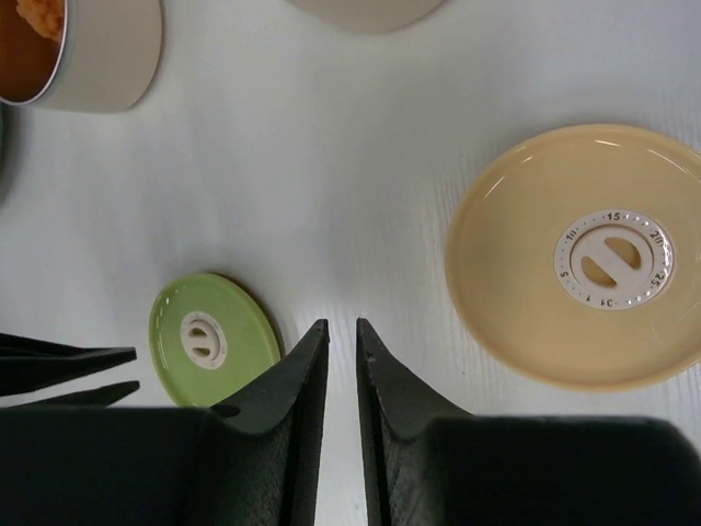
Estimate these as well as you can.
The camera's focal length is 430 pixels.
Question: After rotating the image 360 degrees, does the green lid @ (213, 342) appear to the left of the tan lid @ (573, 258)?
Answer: Yes

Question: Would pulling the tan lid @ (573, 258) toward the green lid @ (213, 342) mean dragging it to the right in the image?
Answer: No

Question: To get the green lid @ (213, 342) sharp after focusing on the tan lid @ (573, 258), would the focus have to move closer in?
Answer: No

